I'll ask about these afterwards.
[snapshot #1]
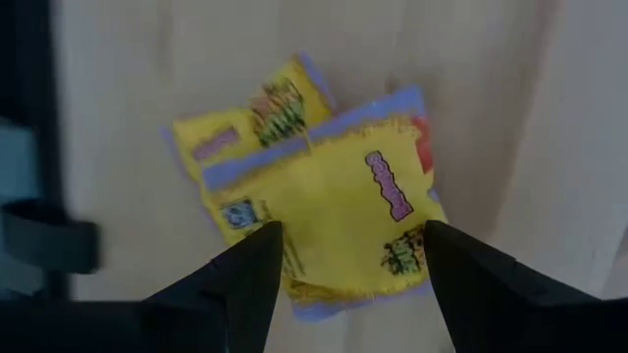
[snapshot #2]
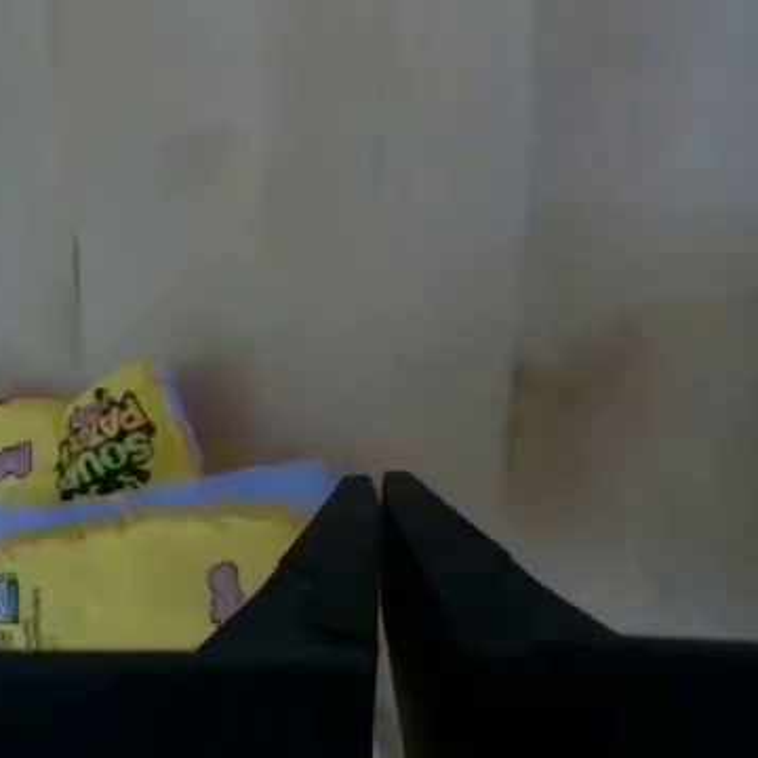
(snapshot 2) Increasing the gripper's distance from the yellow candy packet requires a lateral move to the right.
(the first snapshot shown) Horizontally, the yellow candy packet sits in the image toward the left.
